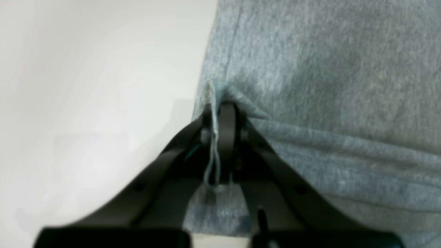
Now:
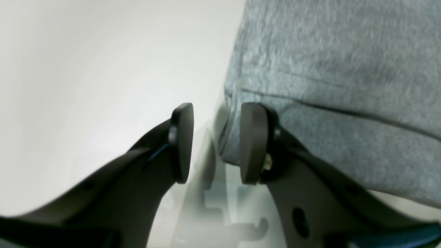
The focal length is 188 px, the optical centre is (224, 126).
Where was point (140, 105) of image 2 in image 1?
[105, 118]
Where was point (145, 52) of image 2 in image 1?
[107, 58]
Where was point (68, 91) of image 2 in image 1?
[23, 104]
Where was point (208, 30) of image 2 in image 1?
[177, 33]
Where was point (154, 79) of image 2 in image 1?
[119, 88]
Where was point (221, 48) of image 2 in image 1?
[192, 54]
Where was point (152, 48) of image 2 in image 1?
[115, 53]
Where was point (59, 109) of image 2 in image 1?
[14, 123]
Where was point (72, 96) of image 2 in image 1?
[28, 109]
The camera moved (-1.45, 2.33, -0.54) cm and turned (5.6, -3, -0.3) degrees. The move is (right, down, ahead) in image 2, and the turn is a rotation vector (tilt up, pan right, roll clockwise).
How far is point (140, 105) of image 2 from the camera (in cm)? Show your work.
In image 1: (105, 118)
Lens distortion: small
Without the rotation = (105, 118) rotated by (-5.6, 3, 0.3) degrees = (118, 136)
Disparity in y = 136 - 105 = 31 px
Pixels from centre = 136 - 126 = 10 px
Depth = (focal length * move down - pixels from centre * move ahead) / disparity = (188 * 2.33 - 10 * (-0.54)) / 31 = (438.04 - (-5.4)) / 31 = 443.44 / 31 = 14.3 cm
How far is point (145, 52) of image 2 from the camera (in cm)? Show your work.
In image 1: (107, 58)
Lens distortion: small
Without the rotation = (107, 58) rotated by (-5.6, 3, 0.3) degrees = (124, 79)
Disparity in y = 79 - 52 = 27 px
Pixels from centre = 79 - 126 = -47 px
Depth = (focal length * move down - pixels from centre * move ahead) / disparity = (188 * 2.33 - (-47) * (-0.54)) / 27 = (438.04 - 25.38) / 27 = 412.66 / 27 = 15.3 cm
